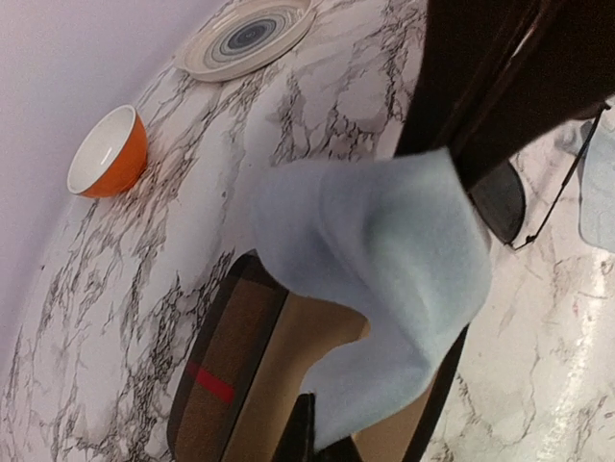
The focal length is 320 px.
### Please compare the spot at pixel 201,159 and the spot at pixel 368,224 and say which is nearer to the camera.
spot at pixel 368,224

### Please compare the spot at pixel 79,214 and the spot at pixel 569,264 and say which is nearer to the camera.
spot at pixel 569,264

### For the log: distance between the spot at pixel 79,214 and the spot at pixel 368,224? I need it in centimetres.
45.0

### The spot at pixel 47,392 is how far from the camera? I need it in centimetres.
26.6

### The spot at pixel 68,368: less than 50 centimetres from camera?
yes

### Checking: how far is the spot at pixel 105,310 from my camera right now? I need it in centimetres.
27.4

